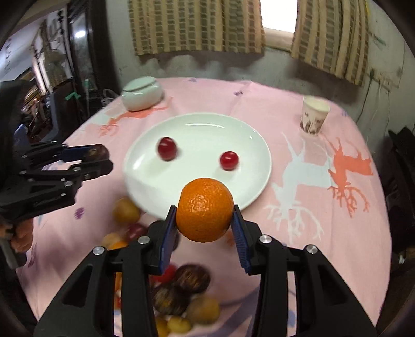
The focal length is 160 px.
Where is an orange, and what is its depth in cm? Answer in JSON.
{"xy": [204, 210], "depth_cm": 10.0}
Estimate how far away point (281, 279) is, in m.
0.05
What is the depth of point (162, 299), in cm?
13.1
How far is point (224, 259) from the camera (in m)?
0.18
